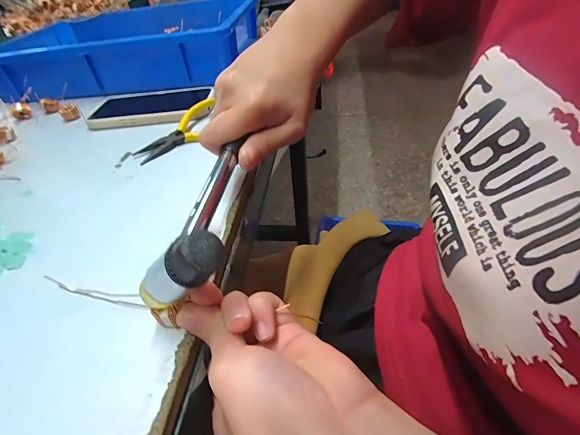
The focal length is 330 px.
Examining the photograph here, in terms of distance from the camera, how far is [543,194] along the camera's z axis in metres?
0.153

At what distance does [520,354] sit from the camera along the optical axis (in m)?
0.125

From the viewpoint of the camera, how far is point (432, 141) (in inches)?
68.04

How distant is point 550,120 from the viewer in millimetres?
165

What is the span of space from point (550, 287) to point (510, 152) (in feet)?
0.265

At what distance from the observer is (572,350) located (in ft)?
0.361

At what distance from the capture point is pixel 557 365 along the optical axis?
4.50 inches

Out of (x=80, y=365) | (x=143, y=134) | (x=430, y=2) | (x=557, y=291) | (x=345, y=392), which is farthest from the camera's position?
(x=143, y=134)

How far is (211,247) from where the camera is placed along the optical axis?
14.8 centimetres

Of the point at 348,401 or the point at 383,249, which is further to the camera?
the point at 383,249

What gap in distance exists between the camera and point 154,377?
0.553 feet

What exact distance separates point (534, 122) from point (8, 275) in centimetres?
34.2

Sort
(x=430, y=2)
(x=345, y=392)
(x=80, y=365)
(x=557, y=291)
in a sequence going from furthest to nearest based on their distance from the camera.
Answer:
1. (x=430, y=2)
2. (x=80, y=365)
3. (x=345, y=392)
4. (x=557, y=291)

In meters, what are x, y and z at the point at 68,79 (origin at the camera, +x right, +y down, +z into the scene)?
(-0.334, -0.208, 0.474)

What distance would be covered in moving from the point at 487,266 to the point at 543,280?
24 millimetres

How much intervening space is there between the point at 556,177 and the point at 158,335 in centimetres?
21.1

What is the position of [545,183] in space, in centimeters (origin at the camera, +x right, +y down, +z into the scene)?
(11.1, -1.5, 15.6)

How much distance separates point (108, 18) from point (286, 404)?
0.793 meters

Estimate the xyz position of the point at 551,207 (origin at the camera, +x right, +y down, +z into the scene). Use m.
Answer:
(0.106, -0.004, 0.146)

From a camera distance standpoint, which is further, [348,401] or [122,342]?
[122,342]

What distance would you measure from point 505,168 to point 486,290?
6.7 centimetres

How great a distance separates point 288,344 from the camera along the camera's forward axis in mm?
175

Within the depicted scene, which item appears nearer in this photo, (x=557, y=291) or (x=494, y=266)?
(x=557, y=291)
